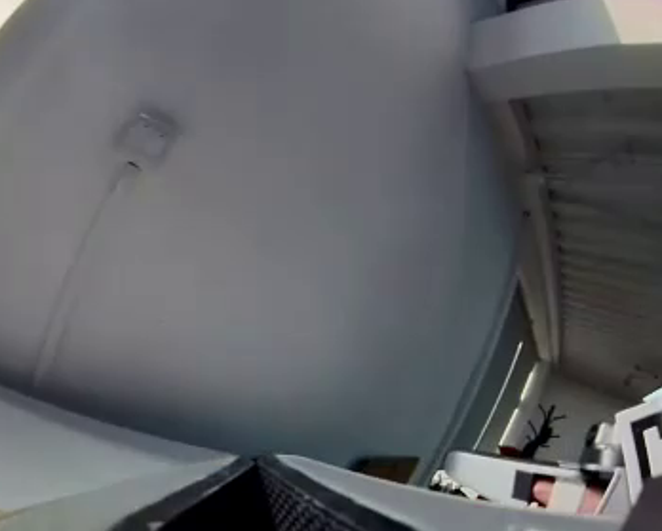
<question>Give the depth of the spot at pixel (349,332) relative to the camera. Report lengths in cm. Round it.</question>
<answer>83</answer>
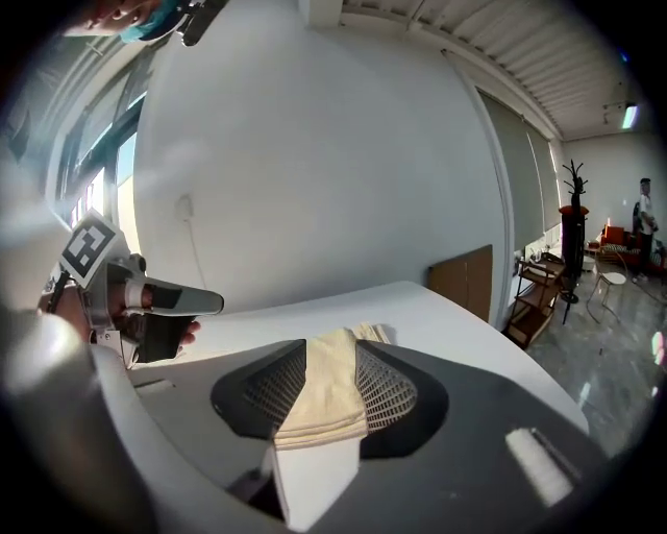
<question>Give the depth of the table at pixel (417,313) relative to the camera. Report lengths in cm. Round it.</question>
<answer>34</answer>
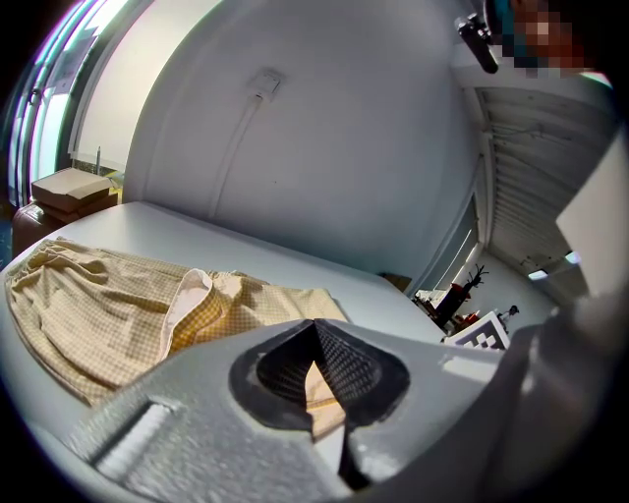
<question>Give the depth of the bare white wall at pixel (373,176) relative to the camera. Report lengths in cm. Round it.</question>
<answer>63</answer>
